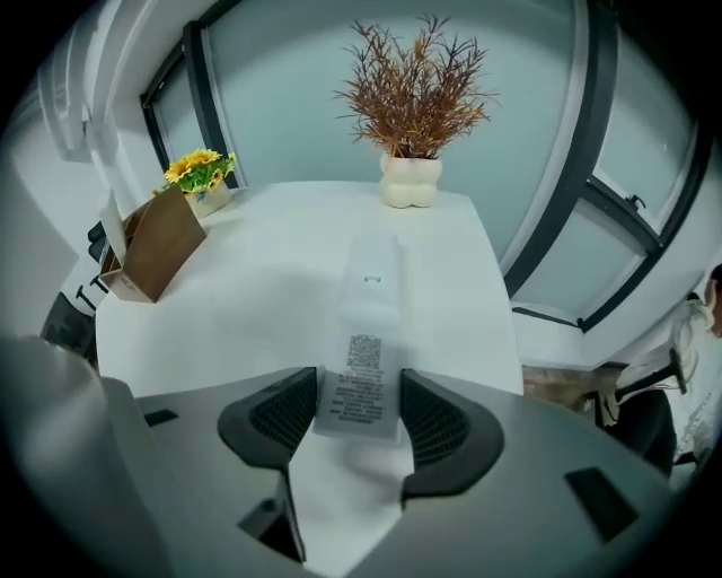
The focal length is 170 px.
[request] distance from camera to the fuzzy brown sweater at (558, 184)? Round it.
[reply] I can't answer that: there isn't a fuzzy brown sweater in the photo.
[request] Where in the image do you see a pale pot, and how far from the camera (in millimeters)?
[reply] (209, 202), 315 mm
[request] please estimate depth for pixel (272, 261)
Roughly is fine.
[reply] 181 mm
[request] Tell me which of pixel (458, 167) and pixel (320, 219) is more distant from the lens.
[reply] Pixel (458, 167)
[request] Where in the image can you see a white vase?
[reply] (408, 182)
